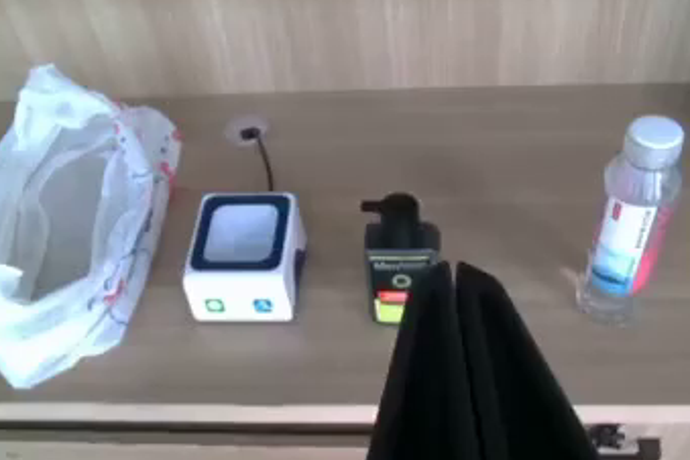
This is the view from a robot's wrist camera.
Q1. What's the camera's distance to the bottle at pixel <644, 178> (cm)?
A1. 50.9 cm

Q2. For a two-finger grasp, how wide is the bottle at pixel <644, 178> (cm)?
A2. 4.9 cm

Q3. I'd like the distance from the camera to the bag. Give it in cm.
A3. 71.6 cm

